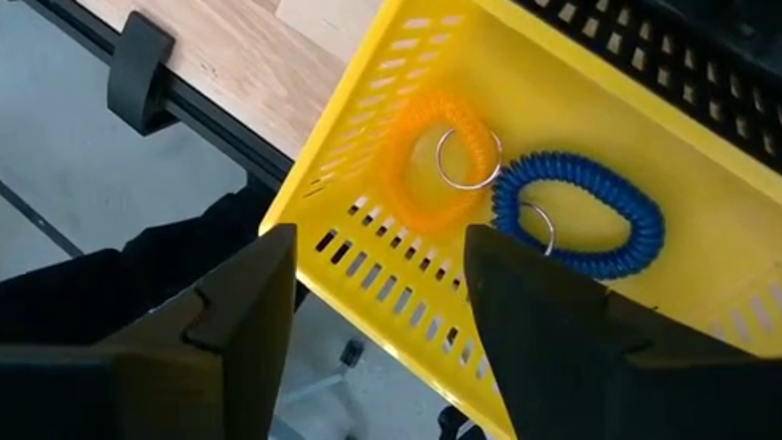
Operator: Describe the move, relative to the hand, that would put the fingertips at the yellow tray at [725, 265].
Robot: right: 0.119 m, then down: 0.038 m, then forward: 0.051 m
